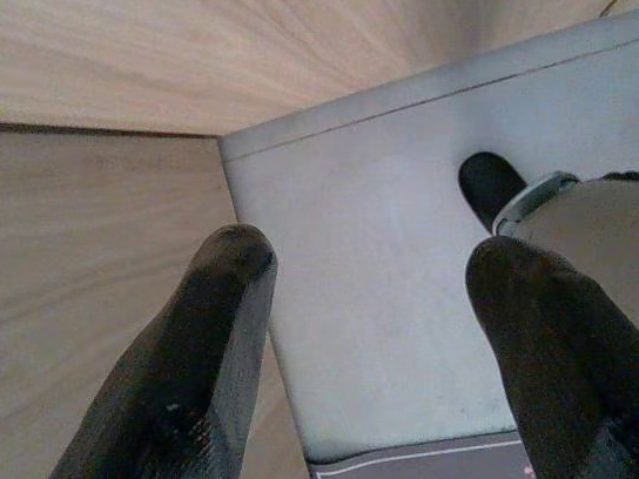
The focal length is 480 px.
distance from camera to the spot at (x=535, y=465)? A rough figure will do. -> 8 centimetres
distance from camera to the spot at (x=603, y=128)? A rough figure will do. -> 56 centimetres
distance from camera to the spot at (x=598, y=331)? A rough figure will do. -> 6 centimetres
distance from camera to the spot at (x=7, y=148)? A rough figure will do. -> 38 centimetres
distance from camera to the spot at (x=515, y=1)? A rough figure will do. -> 38 centimetres
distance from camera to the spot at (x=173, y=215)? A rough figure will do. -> 56 centimetres
